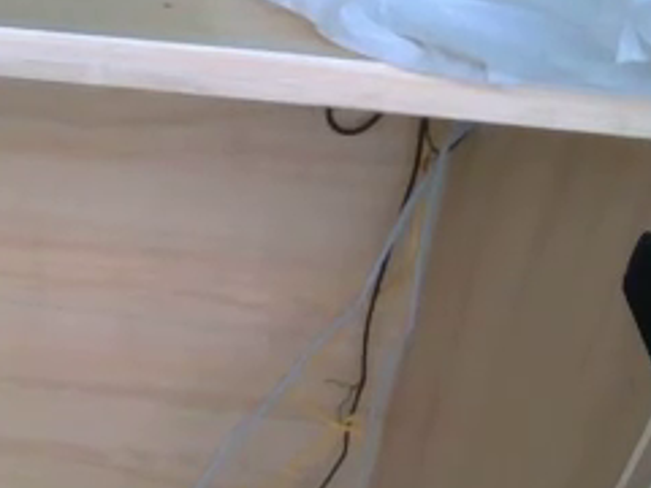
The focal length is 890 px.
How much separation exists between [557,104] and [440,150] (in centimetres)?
51.8

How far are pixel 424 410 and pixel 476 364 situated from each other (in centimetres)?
15.7

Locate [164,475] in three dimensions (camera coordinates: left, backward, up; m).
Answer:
(0.217, -1.136, -0.307)

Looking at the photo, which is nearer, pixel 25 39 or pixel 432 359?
pixel 25 39

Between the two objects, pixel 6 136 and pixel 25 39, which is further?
pixel 6 136

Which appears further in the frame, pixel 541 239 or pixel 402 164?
pixel 402 164

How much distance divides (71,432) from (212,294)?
293 mm

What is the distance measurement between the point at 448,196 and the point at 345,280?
17.7 cm

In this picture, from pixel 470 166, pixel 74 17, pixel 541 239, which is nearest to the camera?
pixel 74 17

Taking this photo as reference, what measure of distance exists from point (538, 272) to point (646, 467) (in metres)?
0.196

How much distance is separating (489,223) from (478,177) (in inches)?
2.34

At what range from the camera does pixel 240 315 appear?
3.288 feet

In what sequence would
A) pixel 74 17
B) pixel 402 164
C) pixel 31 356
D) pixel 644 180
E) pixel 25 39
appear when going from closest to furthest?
pixel 25 39 → pixel 74 17 → pixel 644 180 → pixel 402 164 → pixel 31 356

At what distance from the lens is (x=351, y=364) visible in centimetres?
103.4

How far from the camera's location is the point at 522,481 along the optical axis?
61.1 cm

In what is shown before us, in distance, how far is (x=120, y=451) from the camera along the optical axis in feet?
3.652

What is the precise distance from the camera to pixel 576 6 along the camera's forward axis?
289mm

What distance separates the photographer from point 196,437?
109.8cm

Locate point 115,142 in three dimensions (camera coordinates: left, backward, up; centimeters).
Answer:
(21.9, -89.2, 10.4)

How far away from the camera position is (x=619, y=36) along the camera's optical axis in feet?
0.854

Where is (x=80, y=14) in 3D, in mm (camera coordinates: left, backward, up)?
(91, -320, 84)

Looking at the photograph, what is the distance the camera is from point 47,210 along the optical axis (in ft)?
3.046

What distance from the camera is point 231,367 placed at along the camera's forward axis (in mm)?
1042
